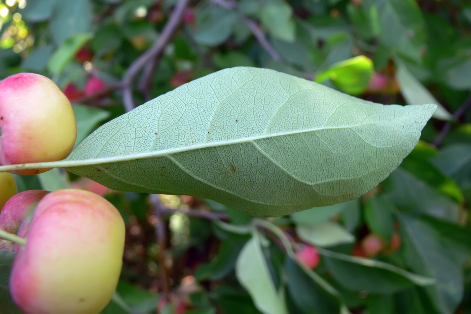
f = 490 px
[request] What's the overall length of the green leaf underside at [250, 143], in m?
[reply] ~0.097 m
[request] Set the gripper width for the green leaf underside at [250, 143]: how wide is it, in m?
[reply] ~0.034 m
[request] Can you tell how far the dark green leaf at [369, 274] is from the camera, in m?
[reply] ~0.198 m
